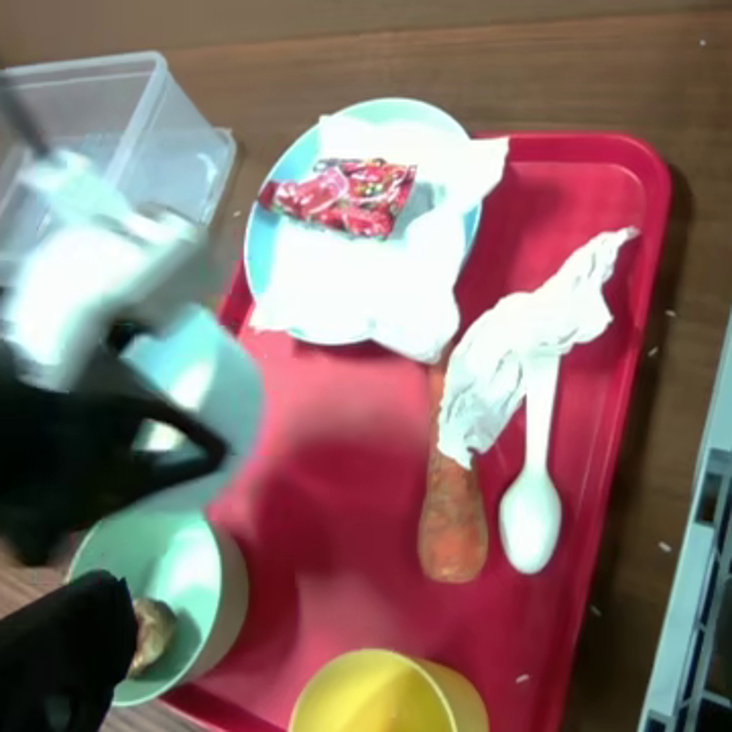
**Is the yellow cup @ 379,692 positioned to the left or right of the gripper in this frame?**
Left

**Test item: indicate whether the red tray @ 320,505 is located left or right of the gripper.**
Left

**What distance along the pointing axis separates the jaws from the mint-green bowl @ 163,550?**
27.1cm

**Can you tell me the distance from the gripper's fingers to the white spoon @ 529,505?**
27.0cm

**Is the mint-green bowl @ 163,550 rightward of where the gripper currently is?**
No

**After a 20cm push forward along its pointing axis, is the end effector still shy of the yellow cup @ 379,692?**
No

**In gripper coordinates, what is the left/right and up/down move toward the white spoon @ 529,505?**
Right 5.7cm, down 14.5cm

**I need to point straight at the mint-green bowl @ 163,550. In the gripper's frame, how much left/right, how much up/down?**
Left 17.2cm, down 22.1cm

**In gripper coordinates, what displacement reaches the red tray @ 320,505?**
Left 6.4cm, down 18.0cm, forward 26.6cm

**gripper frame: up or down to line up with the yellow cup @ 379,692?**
Down

